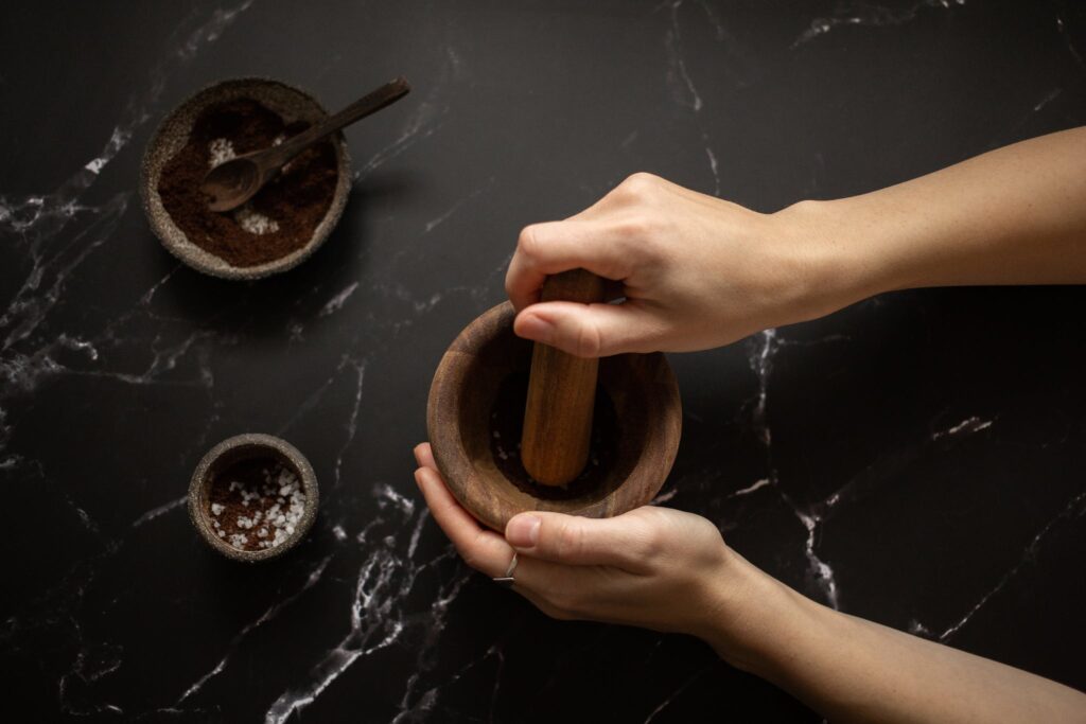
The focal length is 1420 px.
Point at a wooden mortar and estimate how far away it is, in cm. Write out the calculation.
Location: (475, 434)
Edges: (426, 409), (677, 446)
Apparent size = √((677 − 426)² + (446 − 409)²) = 254 px
Real size ≈ 11.8 cm
Distance = focal length × real size / apparent size = 1420 × 11.8 / 254 = 66.0 cm
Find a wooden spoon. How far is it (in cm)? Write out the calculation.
Location: (274, 159)
Edges: (209, 195), (406, 81)
Apparent size = √((406 − 209)² + (195 − 81)²) = 228 px
Real size ≈ 11.7 cm
Distance = focal length × real size / apparent size = 1420 × 11.7 / 228 = 72.9 cm
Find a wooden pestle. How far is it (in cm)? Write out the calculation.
Location: (559, 393)
Edges: (550, 484), (575, 269)
Apparent size = √((575 − 550)² + (484 − 269)²) = 216 px
Real size ≈ 9.9 cm
Distance = focal length × real size / apparent size = 1420 × 9.9 / 216 = 65.1 cm
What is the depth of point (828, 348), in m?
0.735
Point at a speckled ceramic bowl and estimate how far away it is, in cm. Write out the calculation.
Location: (180, 137)
Edges: (165, 245), (307, 93)
Apparent size = √((307 − 165)² + (245 − 93)²) = 208 px
Real size ≈ 10.6 cm
Distance = focal length × real size / apparent size = 1420 × 10.6 / 208 = 72.4 cm
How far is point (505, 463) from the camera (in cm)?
69.6
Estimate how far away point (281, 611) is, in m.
0.716
